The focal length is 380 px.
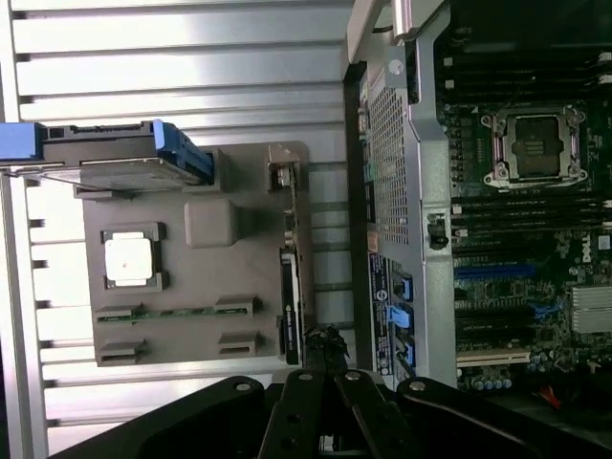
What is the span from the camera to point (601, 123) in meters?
0.358

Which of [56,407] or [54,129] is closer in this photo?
[54,129]

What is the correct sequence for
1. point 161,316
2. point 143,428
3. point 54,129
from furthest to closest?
point 161,316 → point 54,129 → point 143,428

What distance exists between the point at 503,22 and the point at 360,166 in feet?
0.528

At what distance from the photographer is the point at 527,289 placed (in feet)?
1.188

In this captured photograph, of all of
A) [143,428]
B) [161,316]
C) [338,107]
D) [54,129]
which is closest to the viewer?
[143,428]

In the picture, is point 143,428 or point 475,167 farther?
point 475,167

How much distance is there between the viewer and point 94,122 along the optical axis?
14.41 inches

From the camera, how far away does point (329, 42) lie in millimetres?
366

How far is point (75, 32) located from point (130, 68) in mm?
63

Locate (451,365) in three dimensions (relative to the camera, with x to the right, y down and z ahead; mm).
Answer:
(81, 73, 208)

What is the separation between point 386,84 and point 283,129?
0.549ft

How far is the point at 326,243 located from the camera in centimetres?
37.4

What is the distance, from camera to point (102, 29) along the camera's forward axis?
0.363 metres

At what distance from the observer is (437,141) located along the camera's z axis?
0.203m

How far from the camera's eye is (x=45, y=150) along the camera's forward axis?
8.30 inches

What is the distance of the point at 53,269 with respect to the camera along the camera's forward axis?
36.9cm

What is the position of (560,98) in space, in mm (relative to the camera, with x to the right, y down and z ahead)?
(243, -128, 354)

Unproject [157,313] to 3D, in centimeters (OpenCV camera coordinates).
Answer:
(-14.0, 7.5, 35.4)

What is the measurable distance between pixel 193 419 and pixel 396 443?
0.150 feet

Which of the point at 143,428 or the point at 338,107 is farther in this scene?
the point at 338,107

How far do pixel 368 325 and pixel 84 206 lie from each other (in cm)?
29.6

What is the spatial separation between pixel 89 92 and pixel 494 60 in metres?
0.390
